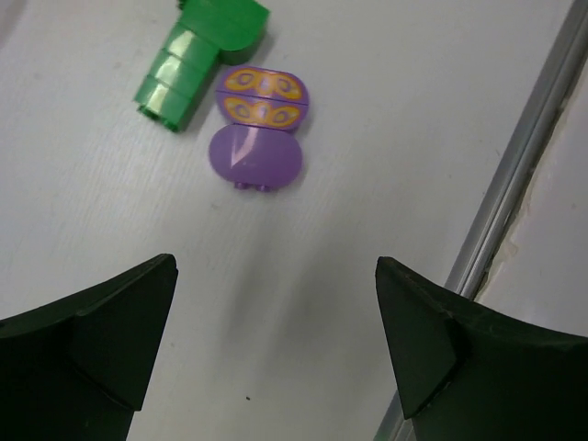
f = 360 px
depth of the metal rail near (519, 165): 30.4 cm
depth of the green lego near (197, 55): 23.3 cm
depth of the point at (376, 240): 29.5 cm
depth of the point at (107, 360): 9.6 cm
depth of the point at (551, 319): 32.0 cm
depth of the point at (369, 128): 28.4 cm
